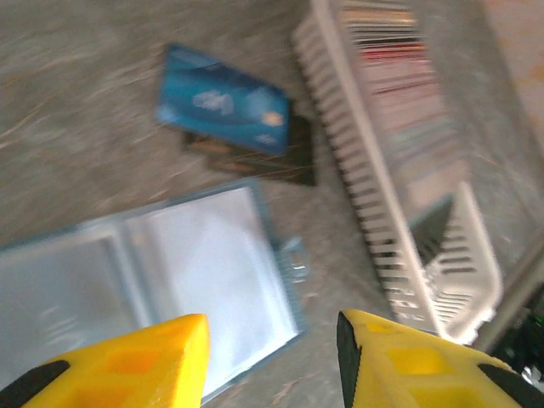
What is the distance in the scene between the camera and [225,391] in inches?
6.94

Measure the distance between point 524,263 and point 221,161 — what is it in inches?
16.01

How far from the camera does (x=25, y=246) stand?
138 mm

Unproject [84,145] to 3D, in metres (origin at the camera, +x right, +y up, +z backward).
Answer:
(-0.091, 0.029, -0.165)

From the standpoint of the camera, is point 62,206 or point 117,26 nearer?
point 62,206

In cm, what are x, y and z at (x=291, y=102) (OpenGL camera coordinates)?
(1.7, 7.6, -24.6)

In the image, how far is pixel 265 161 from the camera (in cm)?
22.2

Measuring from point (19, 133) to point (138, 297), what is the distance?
9.2 centimetres

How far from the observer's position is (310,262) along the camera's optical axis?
226mm

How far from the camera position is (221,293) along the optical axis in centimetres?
17.8

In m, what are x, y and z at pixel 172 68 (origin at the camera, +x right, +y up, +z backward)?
(-0.057, 0.081, -0.198)

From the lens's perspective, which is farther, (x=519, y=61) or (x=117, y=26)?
(x=519, y=61)

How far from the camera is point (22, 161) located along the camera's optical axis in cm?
14.9

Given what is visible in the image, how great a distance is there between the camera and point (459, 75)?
1.369ft

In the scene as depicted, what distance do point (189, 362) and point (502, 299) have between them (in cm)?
39.8

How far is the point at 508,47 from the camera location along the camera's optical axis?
0.554 meters

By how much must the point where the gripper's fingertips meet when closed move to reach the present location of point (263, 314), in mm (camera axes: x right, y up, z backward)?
(-3, -28, -96)

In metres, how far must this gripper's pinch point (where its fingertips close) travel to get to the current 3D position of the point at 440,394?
0.046

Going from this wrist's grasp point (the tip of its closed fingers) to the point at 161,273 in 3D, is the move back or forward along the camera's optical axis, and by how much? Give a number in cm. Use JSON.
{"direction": "forward", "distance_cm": 7.0}

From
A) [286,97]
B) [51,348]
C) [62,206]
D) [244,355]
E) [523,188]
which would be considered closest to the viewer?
[51,348]

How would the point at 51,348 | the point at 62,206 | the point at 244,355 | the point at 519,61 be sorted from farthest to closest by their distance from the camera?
1. the point at 519,61
2. the point at 244,355
3. the point at 62,206
4. the point at 51,348

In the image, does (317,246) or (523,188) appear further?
(523,188)

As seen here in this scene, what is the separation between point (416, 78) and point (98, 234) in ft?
0.787

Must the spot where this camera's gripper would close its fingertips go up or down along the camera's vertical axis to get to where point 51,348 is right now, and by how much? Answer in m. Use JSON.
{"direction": "down", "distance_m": 0.024}

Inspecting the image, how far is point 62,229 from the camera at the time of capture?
0.151 m

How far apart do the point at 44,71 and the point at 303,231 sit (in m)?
0.171

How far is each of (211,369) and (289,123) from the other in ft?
0.542
